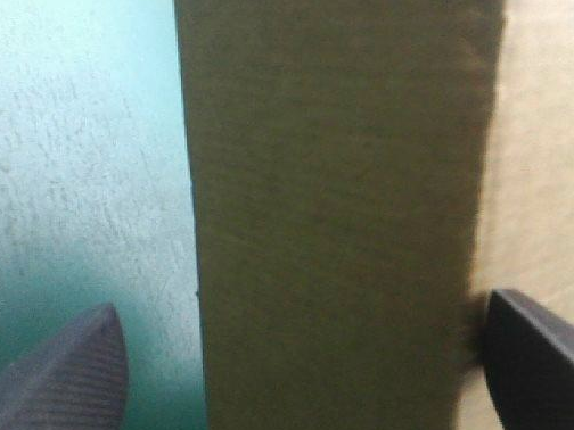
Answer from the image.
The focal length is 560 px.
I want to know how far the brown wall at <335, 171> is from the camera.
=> 14cm.
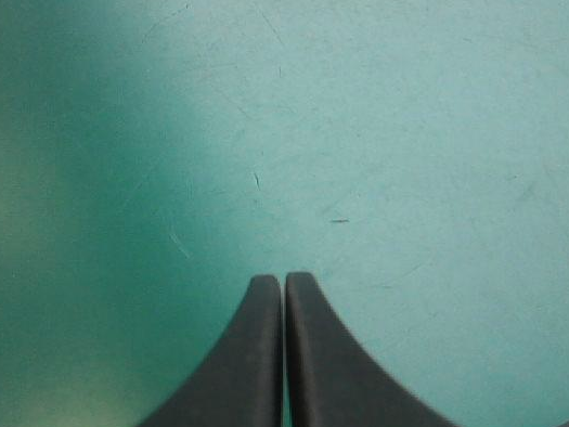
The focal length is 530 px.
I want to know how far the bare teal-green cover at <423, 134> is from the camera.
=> 29cm.
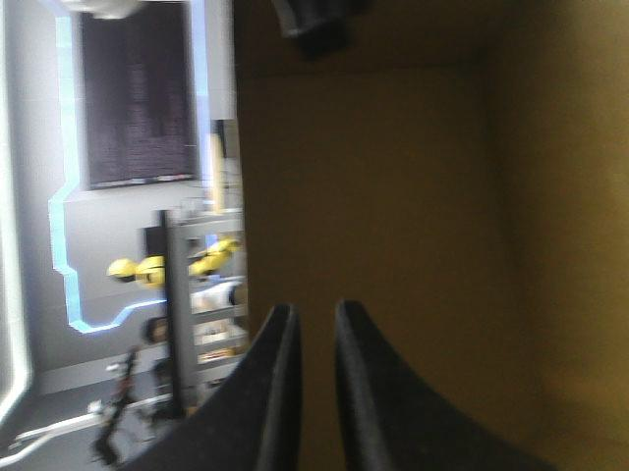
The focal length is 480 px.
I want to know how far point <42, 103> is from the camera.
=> 416cm.
